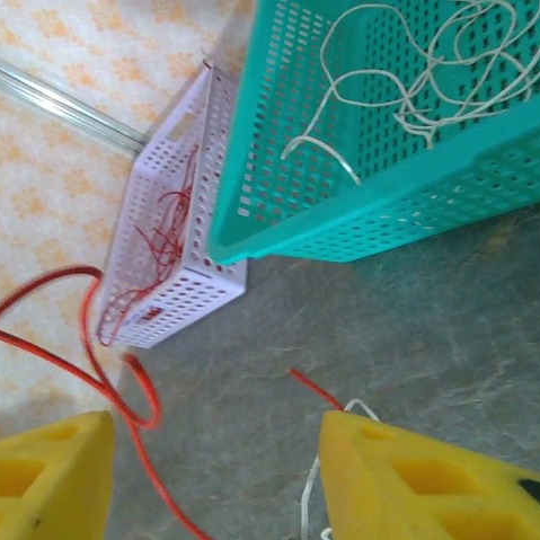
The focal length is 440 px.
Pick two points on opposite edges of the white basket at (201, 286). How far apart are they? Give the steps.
Real size ≈ 36.0 cm
Edges: (162, 340), (224, 73)
Apparent size = sqrt((224 - 162)^2 + (340 - 73)^2) = 274 px
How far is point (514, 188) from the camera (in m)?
0.216
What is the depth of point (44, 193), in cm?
74.7
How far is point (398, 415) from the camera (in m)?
0.265
